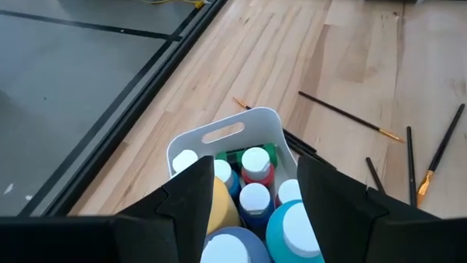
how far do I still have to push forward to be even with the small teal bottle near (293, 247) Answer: Around 1.2 cm forward.
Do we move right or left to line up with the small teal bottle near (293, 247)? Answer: From what I can see, right.
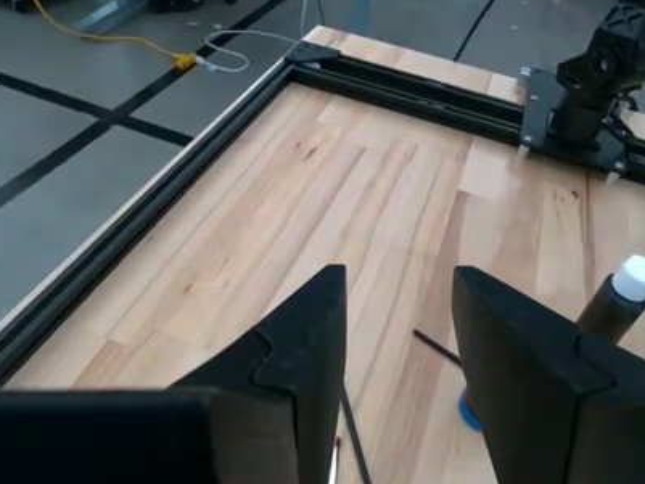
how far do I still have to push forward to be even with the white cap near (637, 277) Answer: Around 22.8 cm forward.
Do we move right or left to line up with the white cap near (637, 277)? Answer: From what I can see, right.
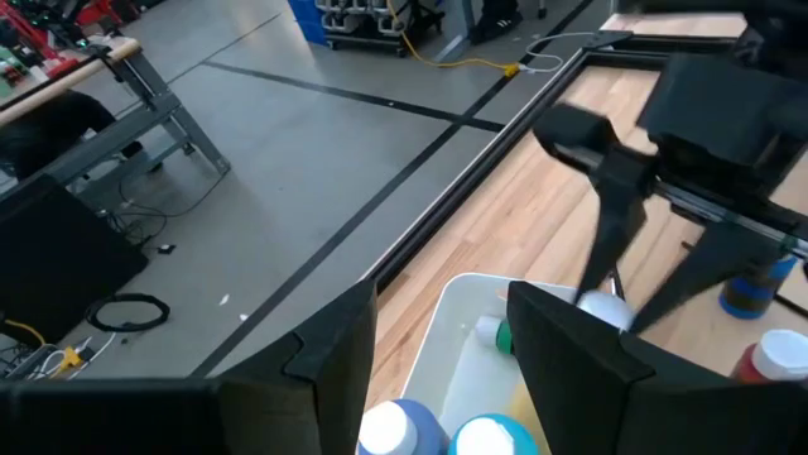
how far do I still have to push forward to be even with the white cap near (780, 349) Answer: Around 10.9 cm forward.
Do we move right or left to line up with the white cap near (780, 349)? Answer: From what I can see, right.
